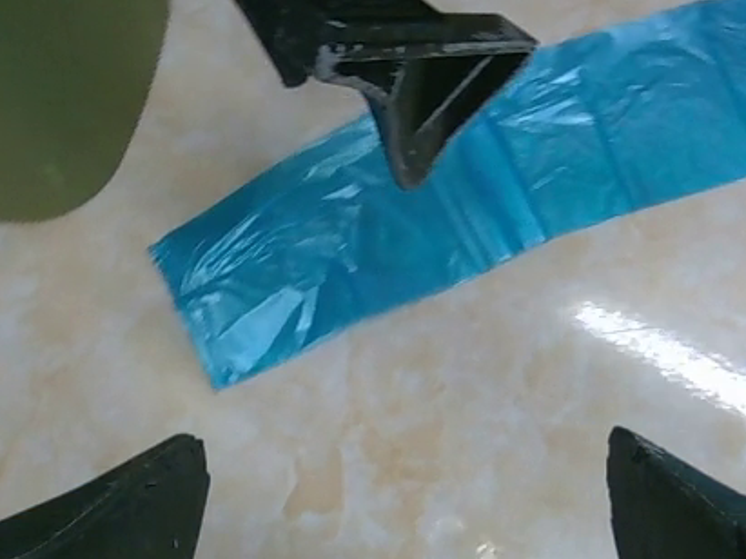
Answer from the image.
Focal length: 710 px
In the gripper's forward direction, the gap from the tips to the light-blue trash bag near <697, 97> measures 28.8 cm.
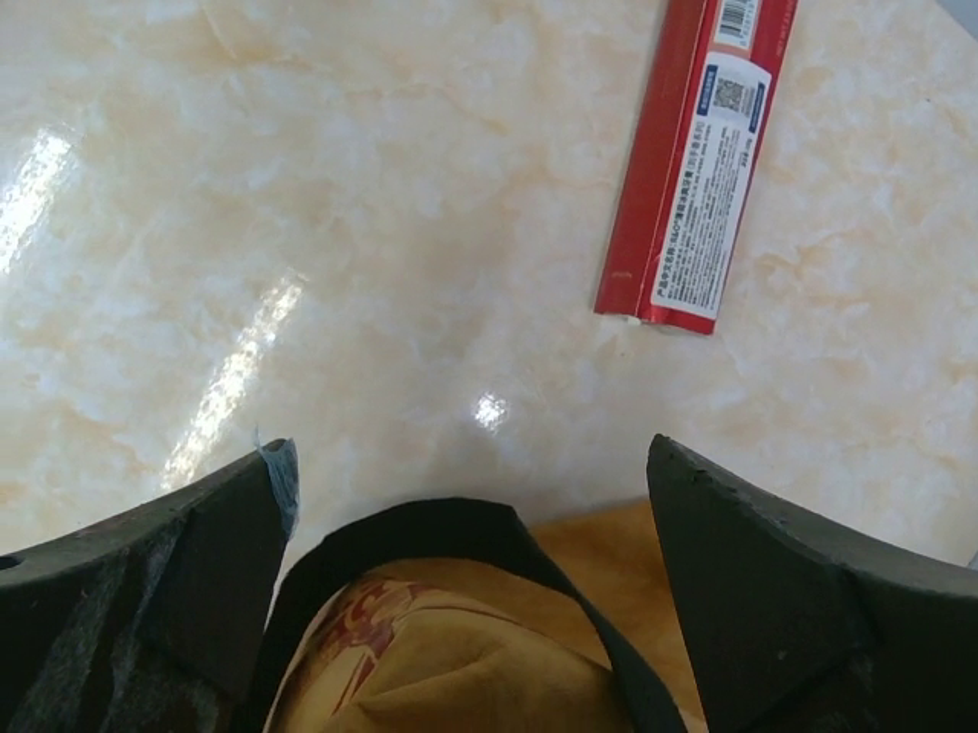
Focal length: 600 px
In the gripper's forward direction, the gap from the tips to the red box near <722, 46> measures 21.3 cm.
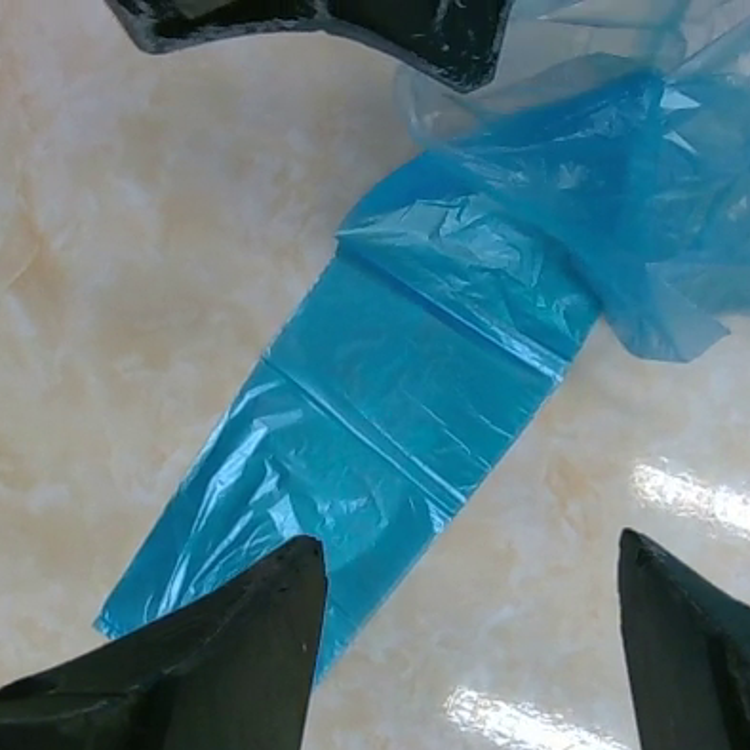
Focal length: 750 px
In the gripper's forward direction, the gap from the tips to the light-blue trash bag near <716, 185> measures 19.1 cm.
